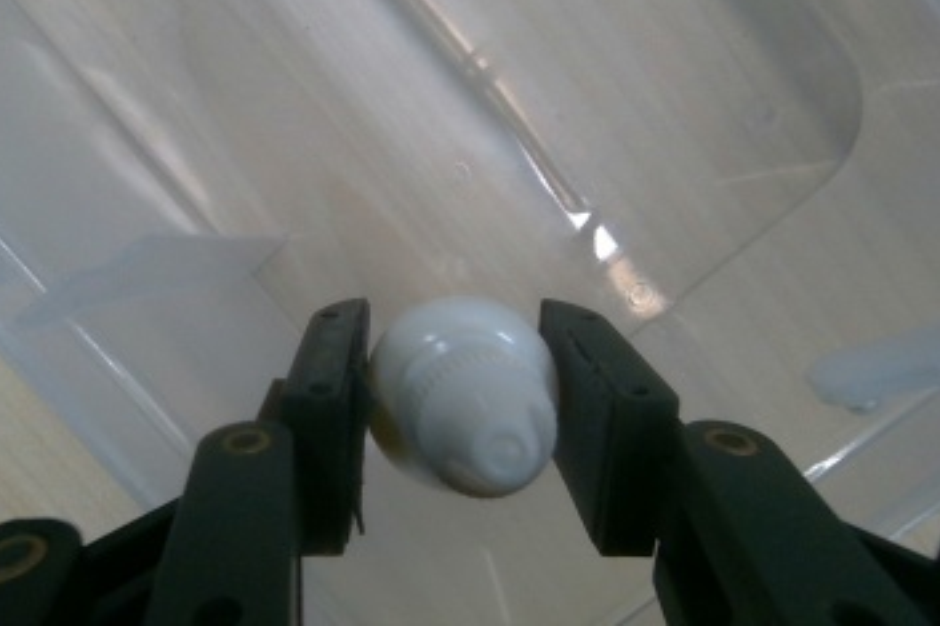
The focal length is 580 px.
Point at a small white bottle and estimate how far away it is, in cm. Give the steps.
Position in the image: (464, 368)
Endpoints: (376, 398), (555, 398)
Apparent span = 555 - 376 = 179 px
Physical span: about 2.6 cm
Distance = focal length * physical span / apparent span = 580 * 2.6 / 179 = 8.4 cm
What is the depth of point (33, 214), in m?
0.180
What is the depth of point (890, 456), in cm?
18.7
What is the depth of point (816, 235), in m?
0.177
